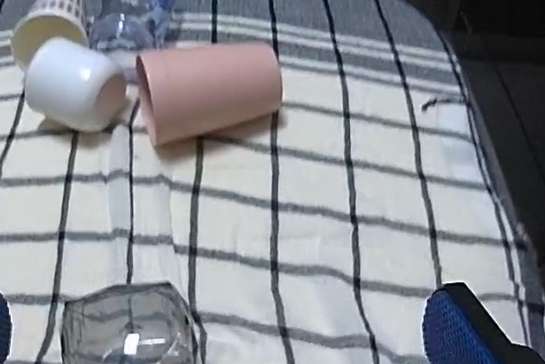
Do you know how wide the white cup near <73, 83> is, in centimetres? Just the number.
8.4
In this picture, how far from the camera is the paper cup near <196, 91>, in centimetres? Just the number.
40.9
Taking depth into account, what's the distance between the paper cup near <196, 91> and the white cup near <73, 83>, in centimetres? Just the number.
9.9
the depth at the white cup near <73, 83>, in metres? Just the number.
0.420
